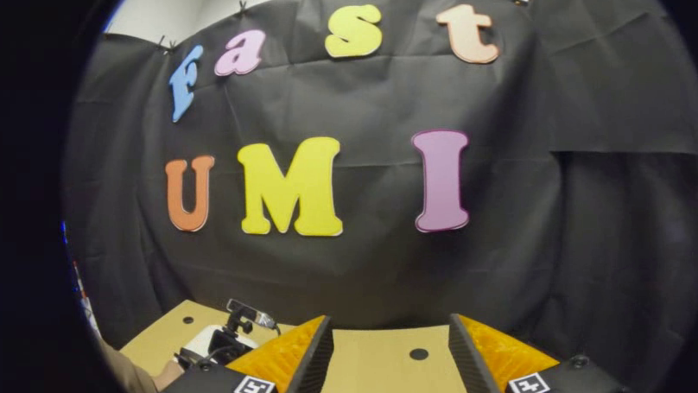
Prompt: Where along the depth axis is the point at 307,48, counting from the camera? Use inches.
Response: 31.8 in

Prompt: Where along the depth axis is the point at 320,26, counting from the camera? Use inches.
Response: 31.2 in

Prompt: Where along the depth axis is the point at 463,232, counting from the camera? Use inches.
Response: 30.9 in

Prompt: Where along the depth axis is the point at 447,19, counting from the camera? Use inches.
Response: 29.1 in

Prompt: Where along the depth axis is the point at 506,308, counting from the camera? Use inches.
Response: 30.6 in

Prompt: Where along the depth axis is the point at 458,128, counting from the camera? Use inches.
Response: 29.6 in

